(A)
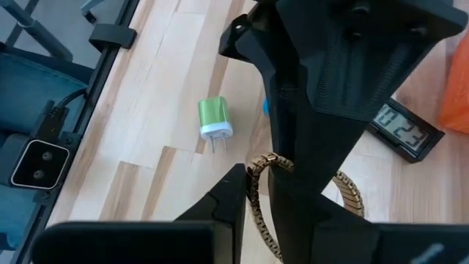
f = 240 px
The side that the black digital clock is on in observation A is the right.
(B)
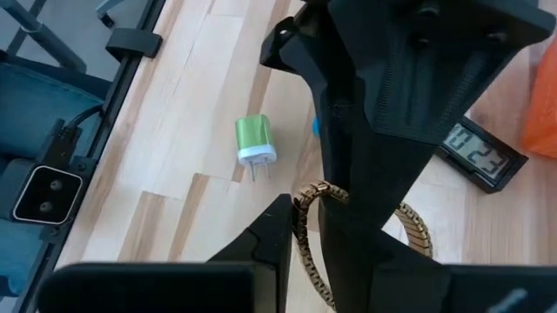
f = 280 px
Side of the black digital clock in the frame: right.
